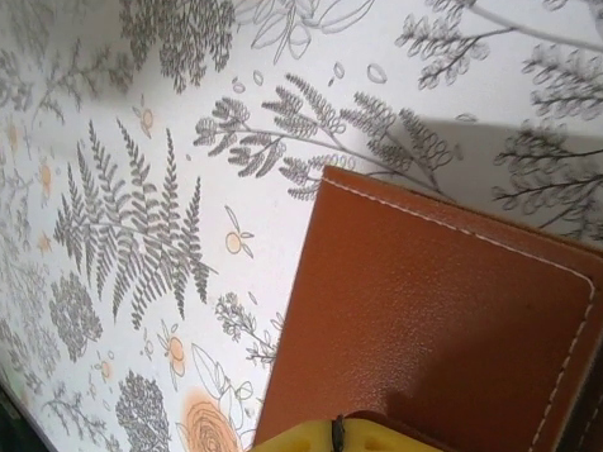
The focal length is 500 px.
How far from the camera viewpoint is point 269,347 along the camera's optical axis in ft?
0.571

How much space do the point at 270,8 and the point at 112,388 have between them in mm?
215

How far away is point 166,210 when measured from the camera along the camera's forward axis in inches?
8.40

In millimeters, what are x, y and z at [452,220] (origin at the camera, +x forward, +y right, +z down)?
(89, 27, -1)

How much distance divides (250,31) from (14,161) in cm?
25.0

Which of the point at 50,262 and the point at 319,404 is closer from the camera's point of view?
the point at 319,404

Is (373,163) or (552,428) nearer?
(552,428)

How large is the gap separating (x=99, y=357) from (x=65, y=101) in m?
0.141

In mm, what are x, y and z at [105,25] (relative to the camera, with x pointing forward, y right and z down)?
(235, -89, -91)

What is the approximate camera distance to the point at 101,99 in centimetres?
24.4

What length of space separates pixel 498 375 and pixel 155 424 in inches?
8.07

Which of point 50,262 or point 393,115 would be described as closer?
point 393,115

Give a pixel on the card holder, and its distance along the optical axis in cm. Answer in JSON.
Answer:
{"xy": [441, 333], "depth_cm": 8.9}

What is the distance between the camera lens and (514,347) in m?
0.079

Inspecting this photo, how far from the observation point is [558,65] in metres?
0.101

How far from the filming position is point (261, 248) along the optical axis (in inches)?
6.77

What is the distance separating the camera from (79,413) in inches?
12.22

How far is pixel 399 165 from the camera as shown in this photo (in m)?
0.130
